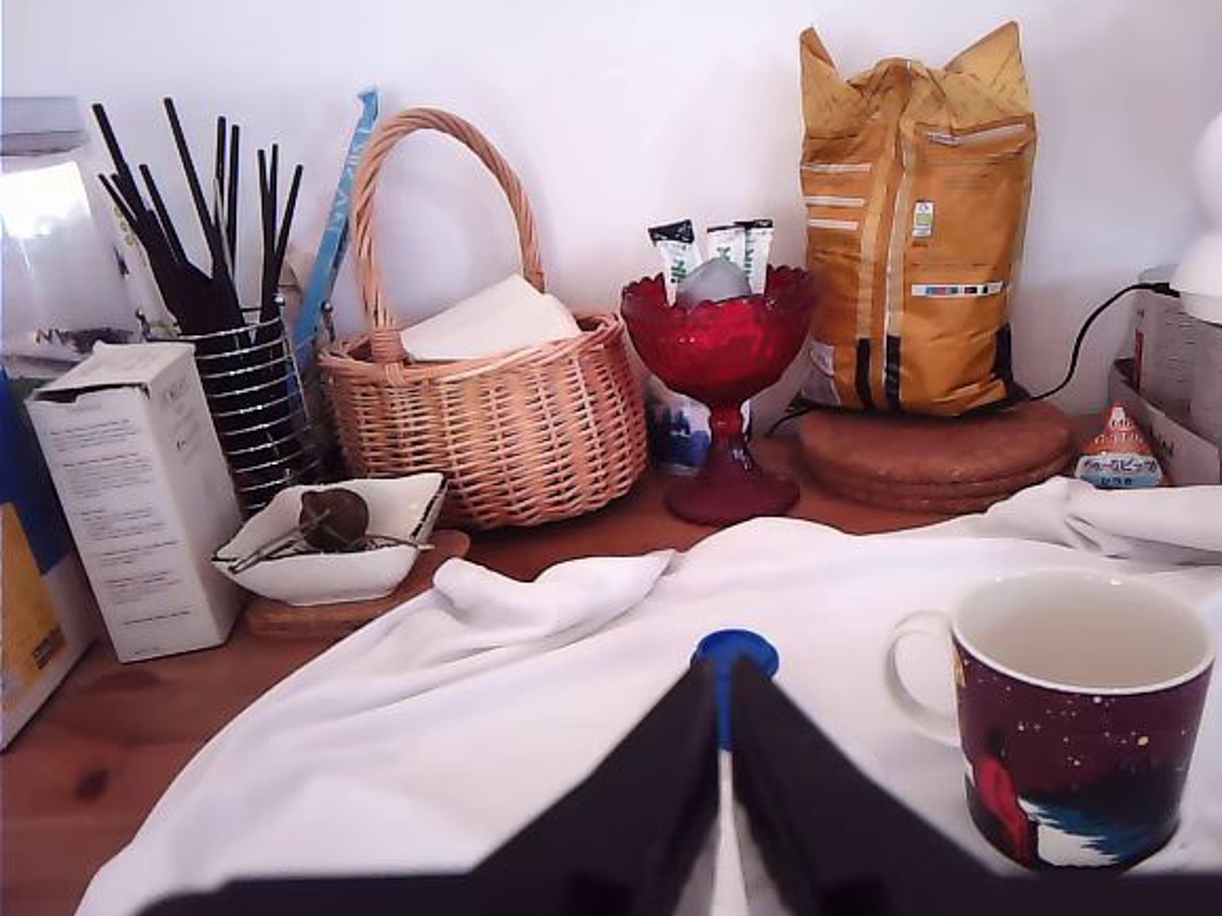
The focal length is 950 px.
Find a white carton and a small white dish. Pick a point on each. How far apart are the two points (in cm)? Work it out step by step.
White carton: at (129, 501), depth: about 50.6 cm
Small white dish: at (336, 537), depth: about 55.4 cm
Gap in the image plane: about 9.4 cm
Depth gap = 55.4 - 50.6 = 4.8 cm
Total distance = sqrt(gap in the image plane^2 + depth gap^2) = sqrt(9.4^2 + 4.8^2) = 10.6 cm
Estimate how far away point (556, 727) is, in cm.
42.3
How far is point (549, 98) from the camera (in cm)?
70.6
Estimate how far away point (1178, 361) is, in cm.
60.4
